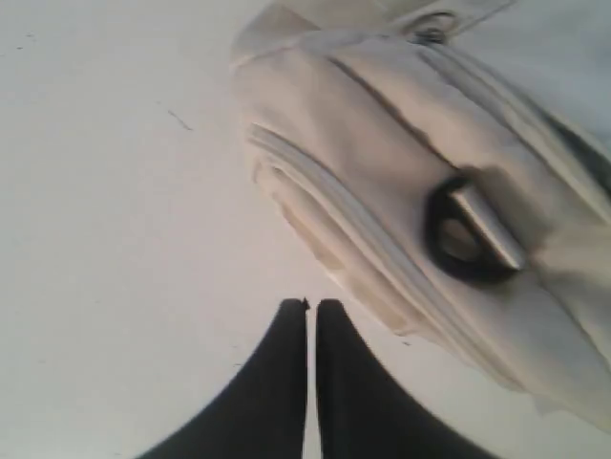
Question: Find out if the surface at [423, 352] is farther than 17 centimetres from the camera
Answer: yes

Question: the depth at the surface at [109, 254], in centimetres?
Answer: 45.0 centimetres

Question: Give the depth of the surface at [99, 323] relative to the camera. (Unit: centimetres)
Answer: 45.4 centimetres

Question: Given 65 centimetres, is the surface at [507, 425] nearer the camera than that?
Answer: yes

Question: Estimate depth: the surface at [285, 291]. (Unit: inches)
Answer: 15.8 inches

